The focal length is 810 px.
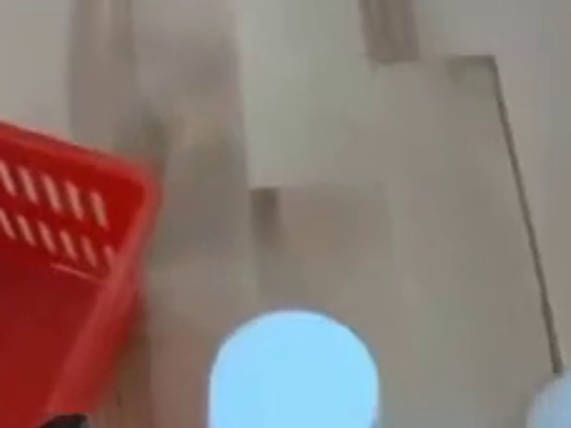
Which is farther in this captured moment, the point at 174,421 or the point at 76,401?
the point at 174,421

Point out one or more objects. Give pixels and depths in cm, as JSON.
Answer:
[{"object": "basket", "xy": [13, 329], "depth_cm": 24.4}]

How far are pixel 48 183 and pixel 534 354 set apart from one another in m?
0.15

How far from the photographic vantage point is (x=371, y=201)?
0.862ft

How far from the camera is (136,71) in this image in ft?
0.94

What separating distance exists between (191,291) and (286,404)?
9.2 cm

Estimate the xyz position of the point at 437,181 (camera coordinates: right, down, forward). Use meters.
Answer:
(0.049, -0.010, 0.266)

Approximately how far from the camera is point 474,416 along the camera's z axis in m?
0.23

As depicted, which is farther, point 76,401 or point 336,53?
point 336,53

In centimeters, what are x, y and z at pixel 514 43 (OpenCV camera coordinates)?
(7.9, -5.8, 29.0)

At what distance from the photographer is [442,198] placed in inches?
10.36

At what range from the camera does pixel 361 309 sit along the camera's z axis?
246 millimetres

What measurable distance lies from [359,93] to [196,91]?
5.5 centimetres

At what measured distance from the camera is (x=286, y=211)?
0.858 ft

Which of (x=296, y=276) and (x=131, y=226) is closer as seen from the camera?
(x=131, y=226)

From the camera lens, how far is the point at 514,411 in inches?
9.14

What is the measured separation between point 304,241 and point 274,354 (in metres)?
0.09

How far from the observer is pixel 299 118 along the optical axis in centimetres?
27.7
